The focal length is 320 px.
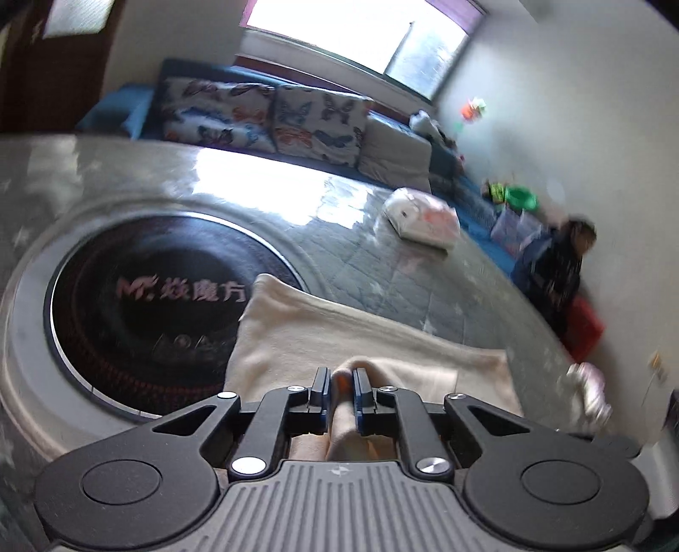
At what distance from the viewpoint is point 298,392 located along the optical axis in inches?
4.07

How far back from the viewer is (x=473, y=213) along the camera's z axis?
7.229 ft

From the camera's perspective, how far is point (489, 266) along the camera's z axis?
60.2 cm

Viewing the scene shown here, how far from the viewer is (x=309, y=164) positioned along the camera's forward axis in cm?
162.6

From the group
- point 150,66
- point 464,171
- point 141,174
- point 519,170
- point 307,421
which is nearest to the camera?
point 307,421

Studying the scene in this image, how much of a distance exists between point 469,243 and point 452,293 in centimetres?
28.5

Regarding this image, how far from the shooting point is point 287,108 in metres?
1.532

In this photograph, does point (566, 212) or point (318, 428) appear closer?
point (318, 428)

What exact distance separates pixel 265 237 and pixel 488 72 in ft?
10.187

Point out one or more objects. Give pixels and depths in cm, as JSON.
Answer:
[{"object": "black induction hob", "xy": [140, 297], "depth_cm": 21.3}, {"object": "person", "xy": [560, 263], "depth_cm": 140.7}]

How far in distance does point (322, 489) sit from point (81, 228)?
0.319 m

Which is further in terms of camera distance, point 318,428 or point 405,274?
point 405,274

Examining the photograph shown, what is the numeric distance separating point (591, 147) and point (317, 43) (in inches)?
90.44

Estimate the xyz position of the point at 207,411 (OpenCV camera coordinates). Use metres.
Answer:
(-0.040, 0.034, 0.085)

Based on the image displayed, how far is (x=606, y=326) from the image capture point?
4.988 ft

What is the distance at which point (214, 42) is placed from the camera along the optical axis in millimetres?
1233

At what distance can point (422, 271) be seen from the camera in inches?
17.16

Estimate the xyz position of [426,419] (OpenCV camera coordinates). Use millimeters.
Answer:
(24, 34, 83)
